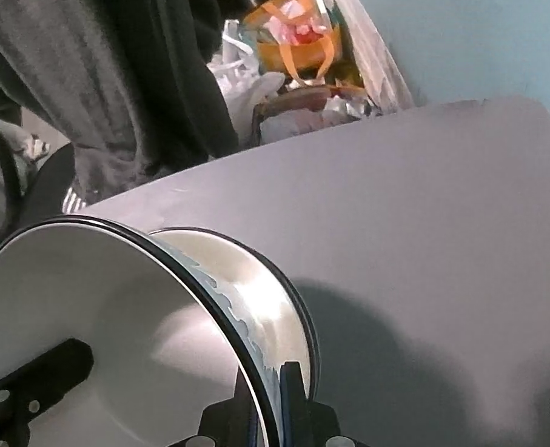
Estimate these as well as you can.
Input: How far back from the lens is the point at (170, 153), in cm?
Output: About 43.8cm.
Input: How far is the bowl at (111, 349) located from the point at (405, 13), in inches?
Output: About 19.2in.
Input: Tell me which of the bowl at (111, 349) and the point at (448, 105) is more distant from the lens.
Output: The point at (448, 105).
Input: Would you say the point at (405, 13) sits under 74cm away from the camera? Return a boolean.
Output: True
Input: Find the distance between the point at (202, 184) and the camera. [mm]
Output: About 237mm.
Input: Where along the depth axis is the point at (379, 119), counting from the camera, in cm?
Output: About 22.3cm.
